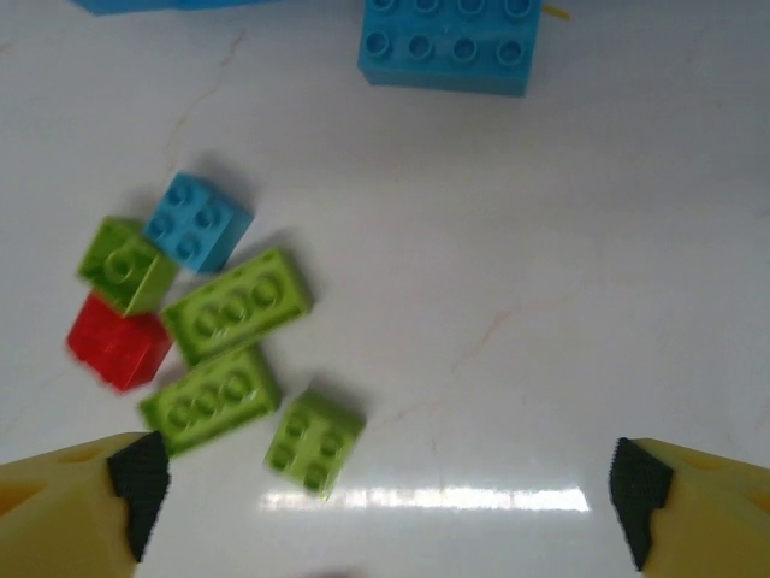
Measured across, the small green lego seen at (314, 442) comes to 0.030 m.
